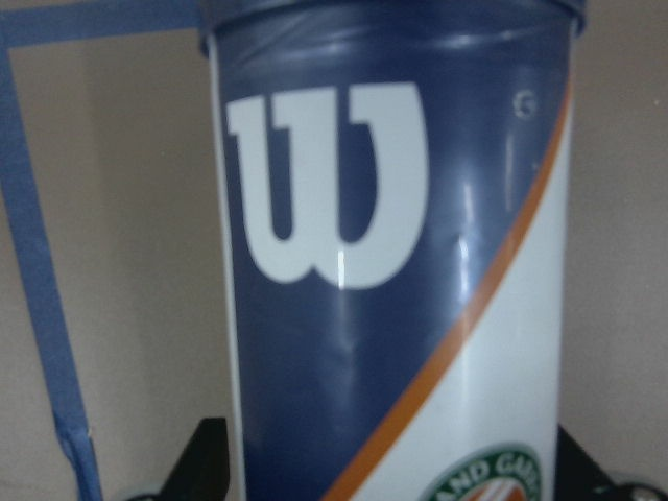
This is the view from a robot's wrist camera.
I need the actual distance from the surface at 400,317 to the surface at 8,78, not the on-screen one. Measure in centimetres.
13.4 centimetres

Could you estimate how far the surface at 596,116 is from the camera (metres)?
0.149 metres

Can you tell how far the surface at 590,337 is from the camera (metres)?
0.160 metres

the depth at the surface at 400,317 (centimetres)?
7.7 centimetres

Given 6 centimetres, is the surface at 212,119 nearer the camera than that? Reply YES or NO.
NO

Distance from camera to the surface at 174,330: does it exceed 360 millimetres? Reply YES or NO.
NO

